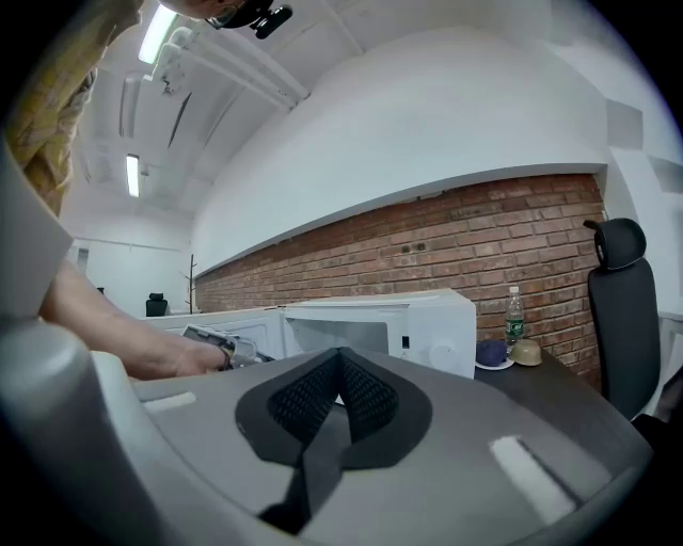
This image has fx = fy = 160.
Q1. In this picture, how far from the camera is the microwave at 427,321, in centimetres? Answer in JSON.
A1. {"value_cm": 21.6}

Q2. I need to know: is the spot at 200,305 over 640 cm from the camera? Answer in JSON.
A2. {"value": false}

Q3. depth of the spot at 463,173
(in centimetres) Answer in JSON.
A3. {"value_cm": 47.8}

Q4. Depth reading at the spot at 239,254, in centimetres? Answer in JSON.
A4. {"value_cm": 137.1}

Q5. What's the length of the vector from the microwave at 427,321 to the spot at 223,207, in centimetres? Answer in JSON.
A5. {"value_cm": 237.1}

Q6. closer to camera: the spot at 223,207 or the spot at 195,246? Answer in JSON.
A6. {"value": "spot at 223,207"}

